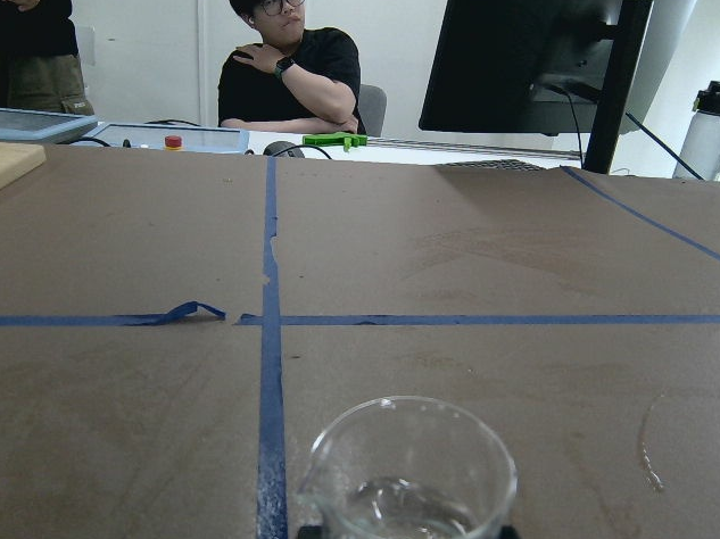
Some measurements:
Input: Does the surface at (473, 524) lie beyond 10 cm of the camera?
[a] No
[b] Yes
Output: [b]
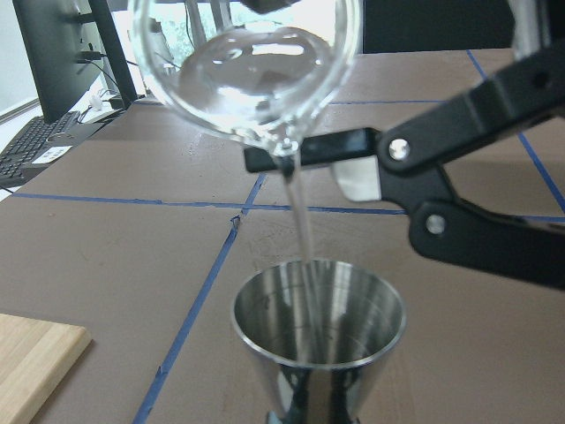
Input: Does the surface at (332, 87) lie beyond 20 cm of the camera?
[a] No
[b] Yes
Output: [a]
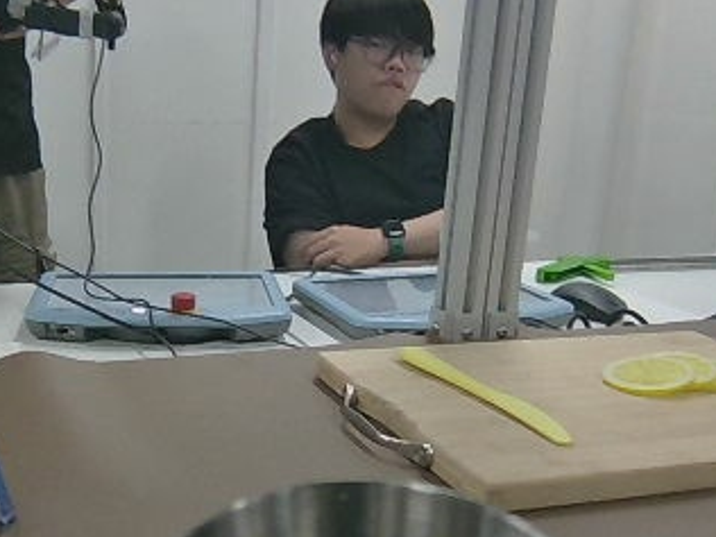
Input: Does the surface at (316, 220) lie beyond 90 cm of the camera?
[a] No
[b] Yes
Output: [b]
